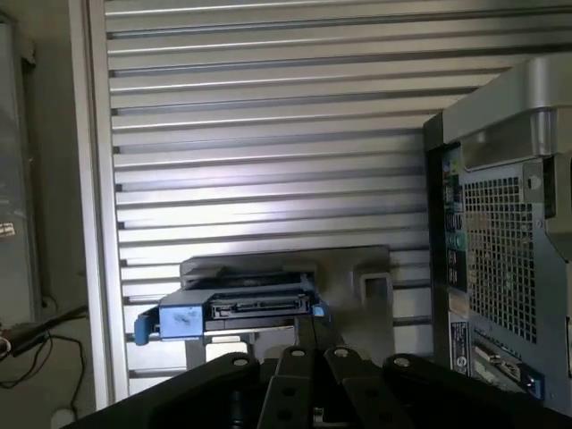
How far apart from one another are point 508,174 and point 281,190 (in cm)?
20.3

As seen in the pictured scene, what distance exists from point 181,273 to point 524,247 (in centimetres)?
29.8

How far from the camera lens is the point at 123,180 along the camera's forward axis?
0.371 metres

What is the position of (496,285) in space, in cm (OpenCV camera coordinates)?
(16.1, 5.1, 26.7)

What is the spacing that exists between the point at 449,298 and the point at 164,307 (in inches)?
10.65

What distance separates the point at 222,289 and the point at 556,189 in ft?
0.756

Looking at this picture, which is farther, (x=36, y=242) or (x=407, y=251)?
(x=36, y=242)

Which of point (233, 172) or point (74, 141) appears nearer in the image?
point (233, 172)

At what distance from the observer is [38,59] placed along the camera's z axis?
1.190 meters

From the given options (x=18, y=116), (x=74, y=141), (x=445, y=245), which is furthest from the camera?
(x=74, y=141)

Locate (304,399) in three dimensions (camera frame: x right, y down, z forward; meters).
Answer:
(0.004, 0.042, 0.080)

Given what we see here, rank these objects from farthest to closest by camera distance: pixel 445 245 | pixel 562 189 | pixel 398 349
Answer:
pixel 398 349, pixel 445 245, pixel 562 189

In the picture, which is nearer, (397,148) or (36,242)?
(397,148)

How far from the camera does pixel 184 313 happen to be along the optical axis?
209 millimetres

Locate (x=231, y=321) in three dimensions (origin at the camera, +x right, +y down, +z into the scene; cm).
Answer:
(-3.3, 6.3, 21.4)

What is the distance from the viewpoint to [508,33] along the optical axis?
359 mm

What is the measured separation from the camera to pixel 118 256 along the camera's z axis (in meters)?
0.370

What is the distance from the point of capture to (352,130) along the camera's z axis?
0.364 m

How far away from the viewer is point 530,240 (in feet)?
0.737

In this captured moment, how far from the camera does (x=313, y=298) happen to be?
228 mm

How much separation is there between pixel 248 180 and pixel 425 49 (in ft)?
0.749

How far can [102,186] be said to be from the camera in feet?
1.213

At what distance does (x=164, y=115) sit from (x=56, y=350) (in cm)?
120.2
